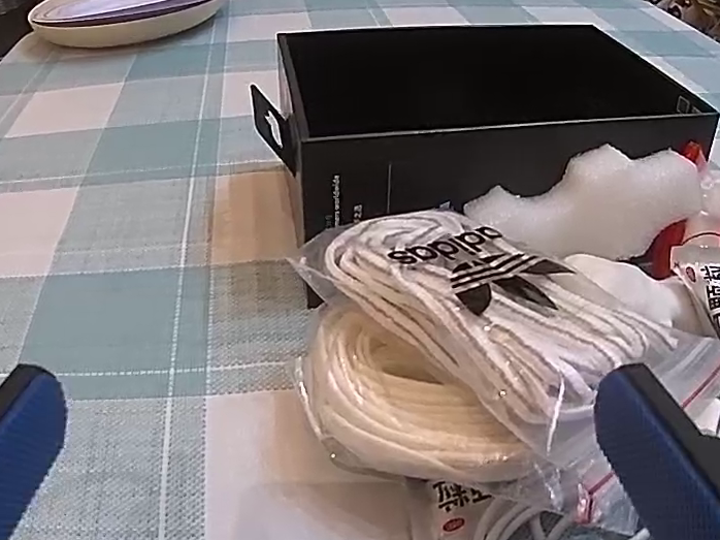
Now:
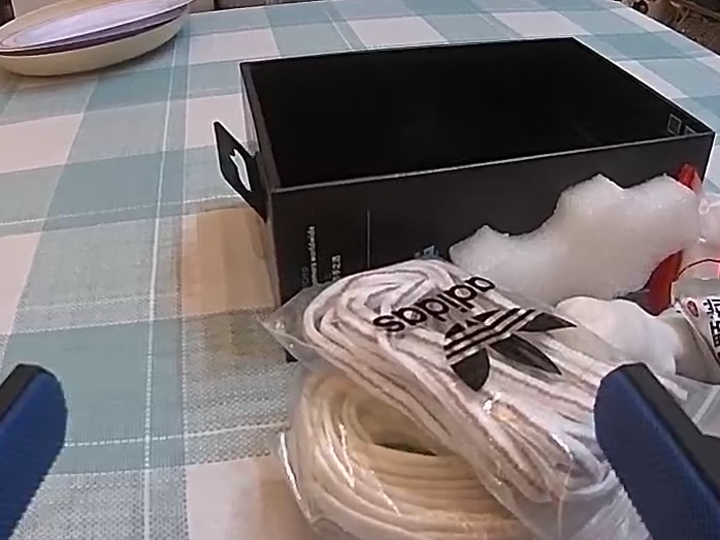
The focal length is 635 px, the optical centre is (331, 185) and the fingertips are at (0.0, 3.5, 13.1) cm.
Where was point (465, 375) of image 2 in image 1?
[468, 302]
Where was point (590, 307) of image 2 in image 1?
[593, 263]
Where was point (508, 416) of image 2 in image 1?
[505, 339]
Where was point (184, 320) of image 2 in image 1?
[212, 268]
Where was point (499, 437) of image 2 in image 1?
[497, 359]
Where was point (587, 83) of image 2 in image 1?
[604, 65]
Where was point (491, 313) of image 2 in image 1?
[497, 257]
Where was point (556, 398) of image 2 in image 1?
[551, 328]
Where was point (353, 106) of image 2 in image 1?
[381, 78]
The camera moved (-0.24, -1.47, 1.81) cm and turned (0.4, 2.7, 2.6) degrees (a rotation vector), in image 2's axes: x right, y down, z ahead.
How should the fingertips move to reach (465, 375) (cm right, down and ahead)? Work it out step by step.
In image 1: (468, 302)
Lens distortion: small
Without the rotation = (468, 302) rotated by (-0.4, -2.7, -2.6) degrees = (442, 300)
Shift in y = 300 − 375 = -75 px
Pixels from centre = 300 − 185 = 115 px
Depth = (focal length × move down − pixels from centre × move ahead) ÷ shift = (635 × (-1.47) − 115 × 1.81) ÷ (-75) = (-933.45 − 208.15) ÷ (-75) = -1141.6 ÷ (-75) = 15.2 cm
Right of the camera ≈ 3.4 cm
Down from the camera ≈ 4.8 cm
From the fingertips = (right, down, depth) − fingertips = (3.4, 4.8, 15.2) − (0.0, 3.5, 13.1) = (3.4, 1.3, 2.1) cm
Would the fingertips close on that exact spot? no
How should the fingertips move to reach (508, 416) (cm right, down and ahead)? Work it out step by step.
In image 1: (505, 339)
Lens distortion: too large to triangulate
Depth by eye ≈ 13.3 cm
Right of the camera ≈ 4.0 cm
Down from the camera ≈ 5.2 cm
From the fingertips = (right, down, depth) − fingertips = (4.0, 5.2, 13.3) − (0.0, 3.5, 13.1) = (4.0, 1.7, 0.2) cm
Would the fingertips close on that exact spot? maybe
